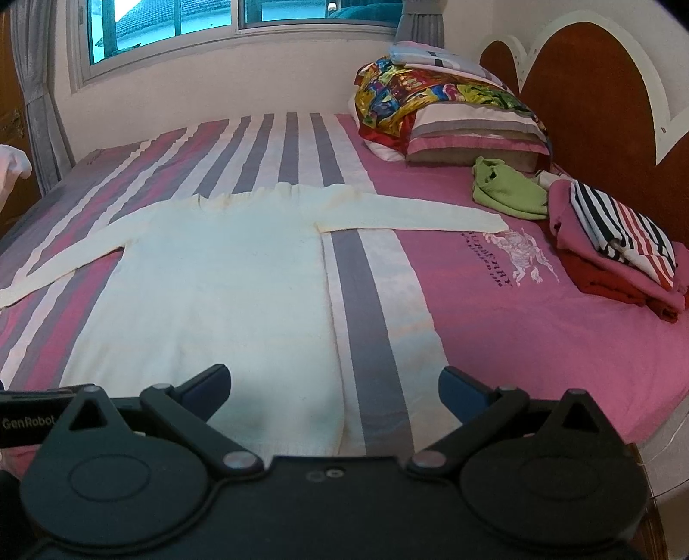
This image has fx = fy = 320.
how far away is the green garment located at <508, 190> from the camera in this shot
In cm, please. 61.4 cm
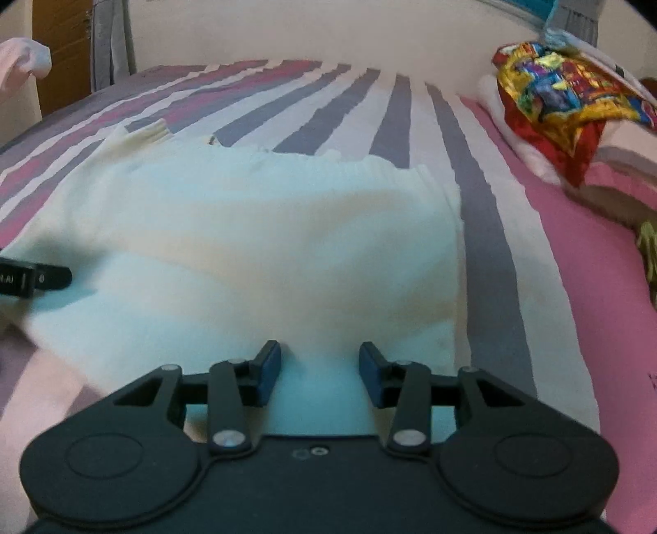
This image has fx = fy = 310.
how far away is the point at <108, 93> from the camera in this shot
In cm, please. 63.5 cm
